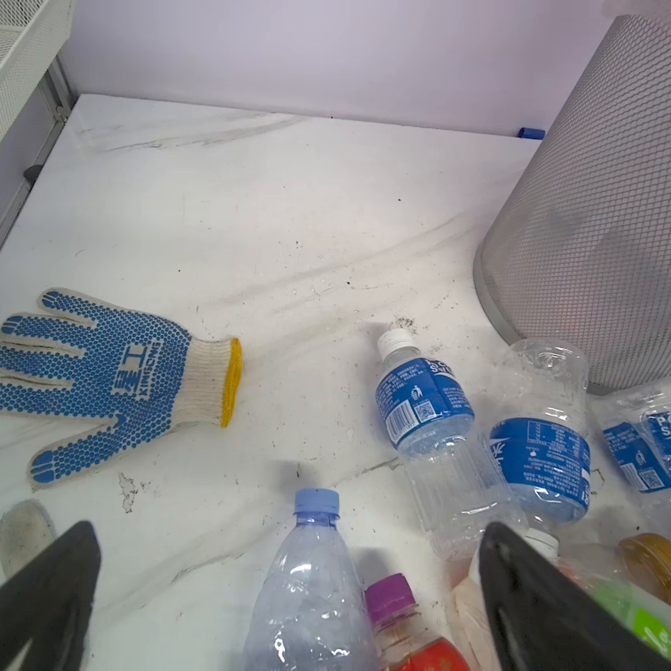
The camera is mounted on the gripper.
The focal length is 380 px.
Input: Would a sideways shift to the camera's left take the gripper toward or away from the blue-dotted glove seen at 114,364?
Output: Toward.
Input: Suppose the picture is drawn on a screen starting at its top row. Which shows up first, the blue-dotted glove seen at 114,364 or the lilac cap seen at 390,597?
Output: The blue-dotted glove.
Input: Suppose a toy car drives from the blue-labelled bottle seen at 461,492 straight to the photo's right side. Does it have to cross the middle of the photo?
Output: No.
Input: Does a leftward nudge carry the blue-labelled bottle seen at 461,492 away from the centre or toward the centre of the image?
Output: Toward the centre.
Input: After turning this image a quarter turn clockwise, is the blue-dotted glove seen at 114,364 below or above the lilac cap seen at 390,597?
Output: Above.
Input: From the camera's view, which way would the lilac cap seen at 390,597 have to be slid to move it away from the gripper, left or right?
Output: Right.
